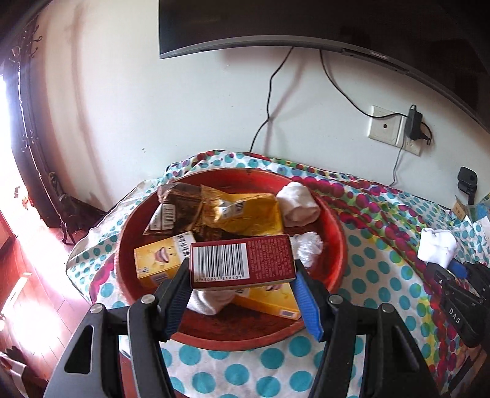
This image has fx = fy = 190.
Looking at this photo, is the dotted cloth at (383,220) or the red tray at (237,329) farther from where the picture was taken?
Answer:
the dotted cloth
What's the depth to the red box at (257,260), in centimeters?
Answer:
about 10.1 cm
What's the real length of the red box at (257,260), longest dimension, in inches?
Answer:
about 2.3 in
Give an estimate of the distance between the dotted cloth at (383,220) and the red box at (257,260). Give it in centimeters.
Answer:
about 32.9 cm
